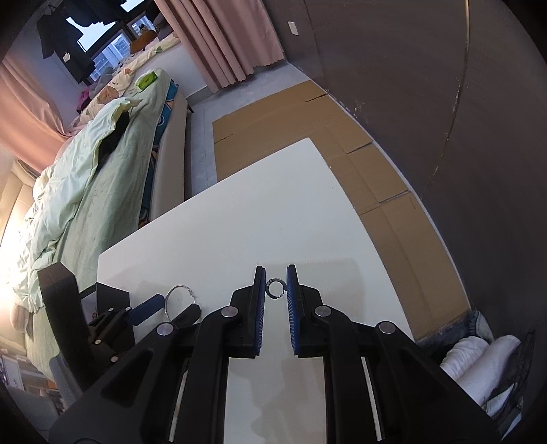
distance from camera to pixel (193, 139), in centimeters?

about 122.4 cm

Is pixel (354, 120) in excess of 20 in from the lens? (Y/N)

Y

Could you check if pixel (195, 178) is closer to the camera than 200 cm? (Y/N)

Y

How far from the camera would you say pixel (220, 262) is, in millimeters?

about 221 mm

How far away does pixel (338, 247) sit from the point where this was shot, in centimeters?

about 18.4 cm

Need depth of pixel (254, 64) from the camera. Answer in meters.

about 1.272 m

